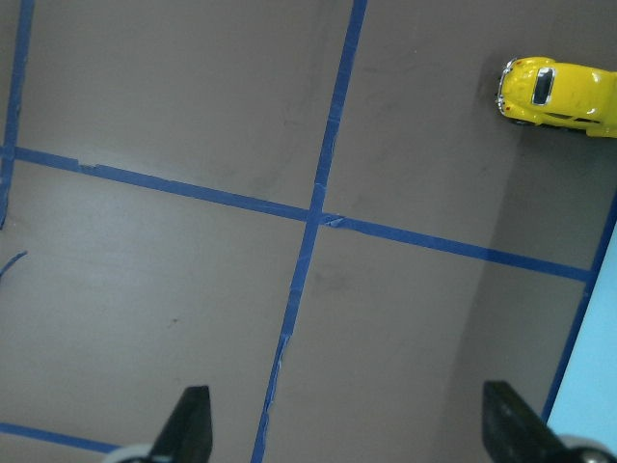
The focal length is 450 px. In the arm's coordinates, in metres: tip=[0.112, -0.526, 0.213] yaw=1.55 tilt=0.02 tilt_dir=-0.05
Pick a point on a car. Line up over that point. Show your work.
Car: at (543, 91)
Spot straight below the gripper: (326, 274)
Offset right in the picture ~ 0.155 m
Offset up in the picture ~ 0.137 m
Picture right, in the arm's axes = (cos(yaw), sin(yaw)) = (cos(1.55), sin(1.55)) = (0.021, 1.000)
Picture up, in the arm's axes = (-sin(yaw), cos(yaw)) = (-1.000, 0.021)
Move = offset right * picture right + offset up * picture up = 0.155 * (0.021, 1.000) + 0.137 * (-1.000, 0.021) = (-0.134, 0.158) m
Target = tip + move = (0.112, -0.526) + (-0.134, 0.158) = (-0.022, -0.368) m
Length of the move = sqrt((-0.134)**2 + 0.158**2) = 0.207 m
Already lined up (within 0.02 m)? 0.207 >= 0.02, so no
